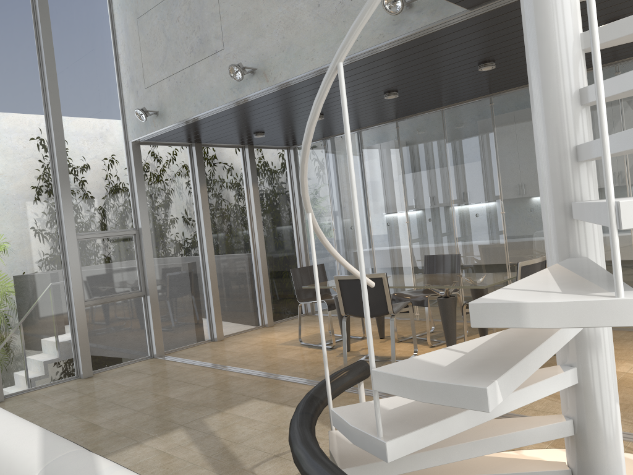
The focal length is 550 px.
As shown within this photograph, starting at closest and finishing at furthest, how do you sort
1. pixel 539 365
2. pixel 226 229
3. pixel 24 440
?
pixel 539 365 → pixel 24 440 → pixel 226 229

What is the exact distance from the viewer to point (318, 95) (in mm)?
1635

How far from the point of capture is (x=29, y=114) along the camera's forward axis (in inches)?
236

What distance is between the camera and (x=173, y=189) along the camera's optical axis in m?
7.22

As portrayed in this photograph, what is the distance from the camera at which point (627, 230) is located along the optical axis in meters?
5.49

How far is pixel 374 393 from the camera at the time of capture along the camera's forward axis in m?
1.55

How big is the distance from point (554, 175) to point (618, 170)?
414cm

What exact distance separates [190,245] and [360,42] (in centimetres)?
410

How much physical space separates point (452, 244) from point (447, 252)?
12 cm

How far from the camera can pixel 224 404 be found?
183 inches

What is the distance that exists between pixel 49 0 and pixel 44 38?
0.53 meters

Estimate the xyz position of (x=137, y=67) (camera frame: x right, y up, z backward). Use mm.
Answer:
(-2108, 2006, -6457)

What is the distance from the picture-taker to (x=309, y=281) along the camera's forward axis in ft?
22.4

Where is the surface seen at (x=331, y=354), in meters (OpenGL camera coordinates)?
(0.16, -1.28, -5.98)

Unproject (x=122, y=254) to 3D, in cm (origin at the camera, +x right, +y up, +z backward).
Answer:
(-236, -21, -666)

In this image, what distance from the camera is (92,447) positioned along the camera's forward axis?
397 cm

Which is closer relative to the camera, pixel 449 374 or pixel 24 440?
pixel 449 374

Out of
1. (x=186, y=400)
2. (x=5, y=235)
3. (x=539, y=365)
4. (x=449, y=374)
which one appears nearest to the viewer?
(x=449, y=374)

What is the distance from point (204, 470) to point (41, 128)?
4468 millimetres

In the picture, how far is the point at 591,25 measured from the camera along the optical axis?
1.13 m

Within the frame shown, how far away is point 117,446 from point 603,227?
4977mm

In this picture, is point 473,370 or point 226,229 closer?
point 473,370

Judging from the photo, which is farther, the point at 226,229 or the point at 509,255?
the point at 226,229
